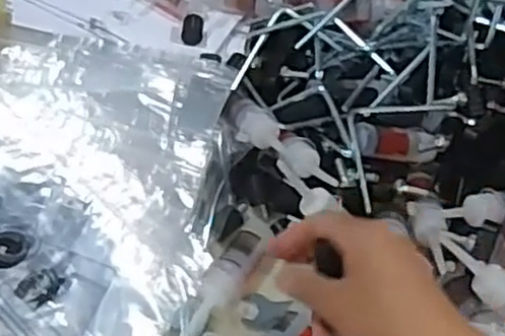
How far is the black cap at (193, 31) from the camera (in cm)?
65.0
